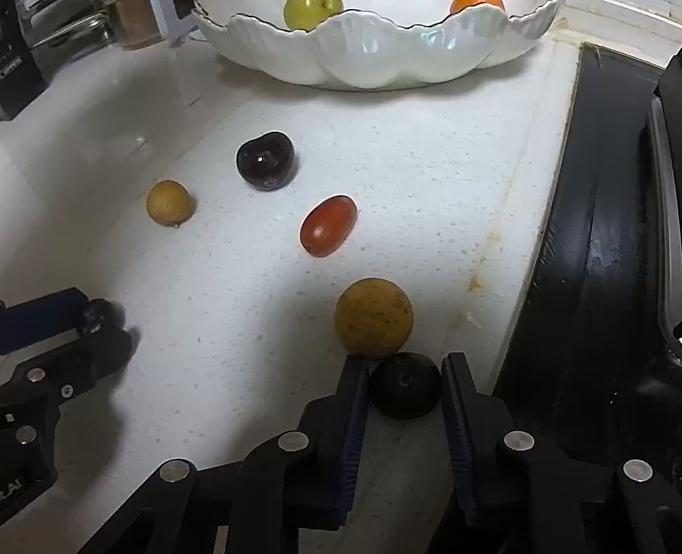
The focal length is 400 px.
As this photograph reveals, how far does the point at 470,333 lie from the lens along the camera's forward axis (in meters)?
0.135

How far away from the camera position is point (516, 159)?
0.184m

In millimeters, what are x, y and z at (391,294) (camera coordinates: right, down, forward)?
(16, 6, 125)

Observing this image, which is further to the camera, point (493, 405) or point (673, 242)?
point (673, 242)

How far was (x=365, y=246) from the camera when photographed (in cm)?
16.5

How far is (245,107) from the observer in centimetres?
25.1

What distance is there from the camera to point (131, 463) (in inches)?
4.85

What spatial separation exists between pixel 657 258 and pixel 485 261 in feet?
0.261

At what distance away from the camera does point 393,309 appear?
4.83 inches

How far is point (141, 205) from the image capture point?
0.677 ft

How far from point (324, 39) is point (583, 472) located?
200mm

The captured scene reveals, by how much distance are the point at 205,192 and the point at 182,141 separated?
6.6 cm

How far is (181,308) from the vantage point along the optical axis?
0.525ft

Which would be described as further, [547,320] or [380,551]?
[547,320]

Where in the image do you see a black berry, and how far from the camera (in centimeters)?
(406, 387), 11.5 centimeters

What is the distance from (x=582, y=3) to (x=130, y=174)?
416 mm

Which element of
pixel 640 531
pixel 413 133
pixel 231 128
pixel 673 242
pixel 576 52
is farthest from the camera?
pixel 576 52

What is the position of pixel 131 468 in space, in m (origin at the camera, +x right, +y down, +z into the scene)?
(-0.080, 0.070, 0.122)
